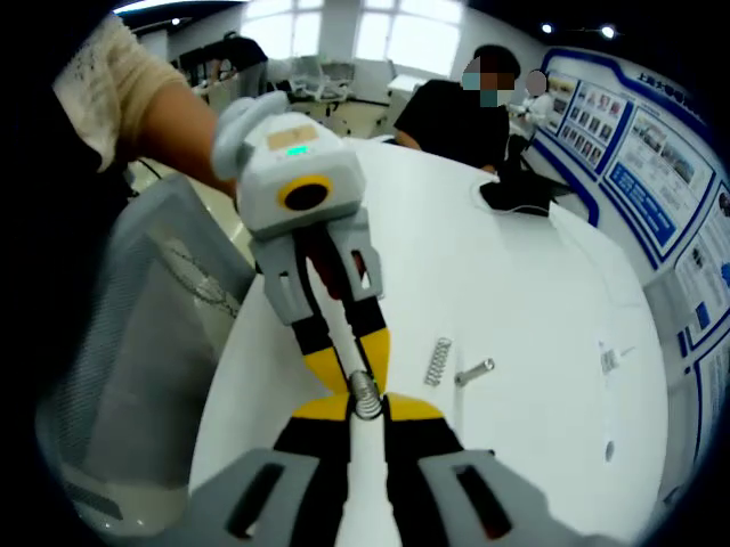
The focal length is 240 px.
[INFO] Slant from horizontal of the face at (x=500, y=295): 0 deg
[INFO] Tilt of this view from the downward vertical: 38 deg
